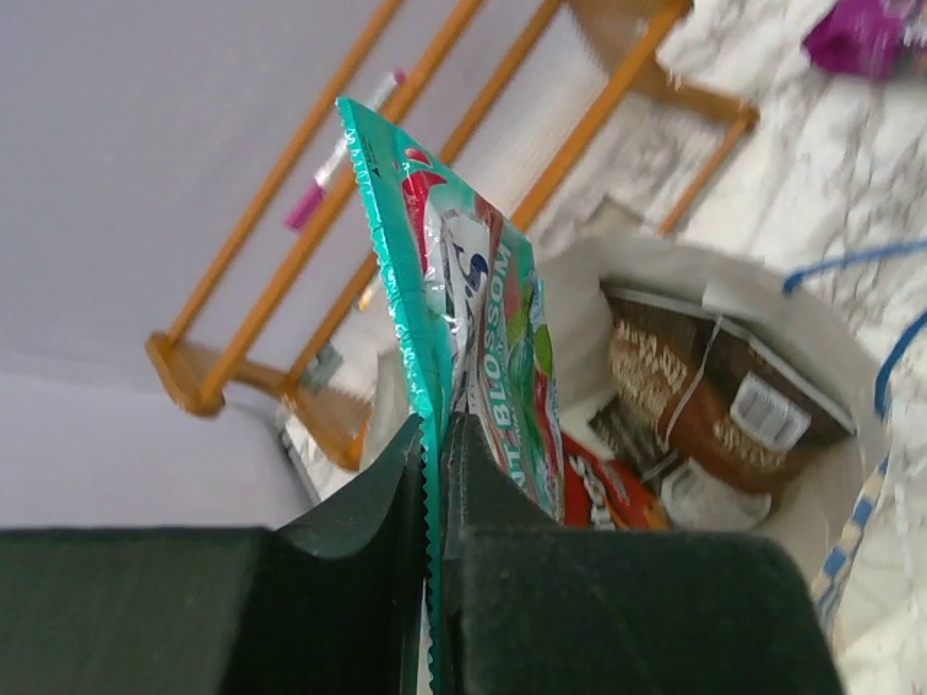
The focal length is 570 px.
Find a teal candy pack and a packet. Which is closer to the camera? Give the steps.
Teal candy pack: pixel (465, 293), depth ≈ 14.6 cm
Packet: pixel (716, 394), depth ≈ 35.5 cm
Depths: 14.6 < 35.5
Closer to the camera: teal candy pack
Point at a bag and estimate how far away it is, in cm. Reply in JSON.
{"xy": [803, 325], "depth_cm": 27.6}
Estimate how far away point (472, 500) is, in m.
0.09
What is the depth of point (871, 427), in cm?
24.4
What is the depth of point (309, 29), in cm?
53.7
